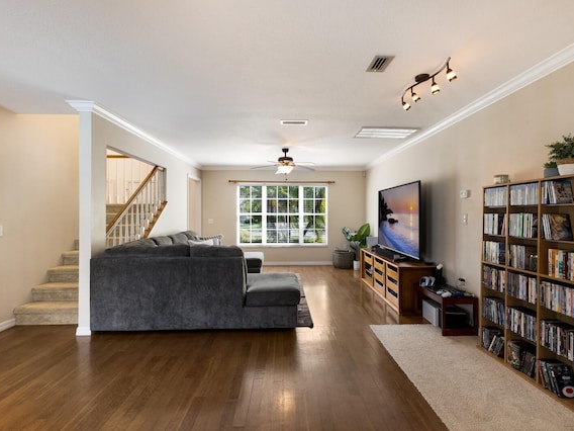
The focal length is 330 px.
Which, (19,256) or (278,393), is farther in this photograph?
(19,256)

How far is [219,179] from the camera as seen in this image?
8737 mm

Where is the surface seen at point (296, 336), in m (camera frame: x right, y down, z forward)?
(0.11, 1.36, 3.75)

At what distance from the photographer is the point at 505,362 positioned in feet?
9.69

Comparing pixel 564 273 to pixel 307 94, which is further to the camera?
pixel 307 94

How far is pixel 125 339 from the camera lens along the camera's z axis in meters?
3.76

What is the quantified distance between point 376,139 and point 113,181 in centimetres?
540

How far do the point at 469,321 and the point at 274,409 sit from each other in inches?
105

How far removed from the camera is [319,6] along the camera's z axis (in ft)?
6.45

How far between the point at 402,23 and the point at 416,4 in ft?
0.64

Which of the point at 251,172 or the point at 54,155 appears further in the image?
the point at 251,172

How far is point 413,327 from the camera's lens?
3961 millimetres

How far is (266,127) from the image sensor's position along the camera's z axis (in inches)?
185

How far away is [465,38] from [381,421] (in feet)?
8.78

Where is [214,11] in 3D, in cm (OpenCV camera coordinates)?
(-44, -124, 204)

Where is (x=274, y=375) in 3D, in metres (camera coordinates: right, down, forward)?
(-0.10, 1.36, 2.84)

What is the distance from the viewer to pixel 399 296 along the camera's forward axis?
4.48 meters

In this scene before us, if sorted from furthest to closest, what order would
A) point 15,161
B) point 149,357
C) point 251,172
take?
point 251,172, point 15,161, point 149,357

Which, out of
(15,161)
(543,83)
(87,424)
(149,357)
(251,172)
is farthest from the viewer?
(251,172)

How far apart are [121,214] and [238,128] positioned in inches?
81.0

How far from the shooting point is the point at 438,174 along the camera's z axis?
4.61 m

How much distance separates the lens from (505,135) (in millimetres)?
3235

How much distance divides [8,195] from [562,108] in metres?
5.83
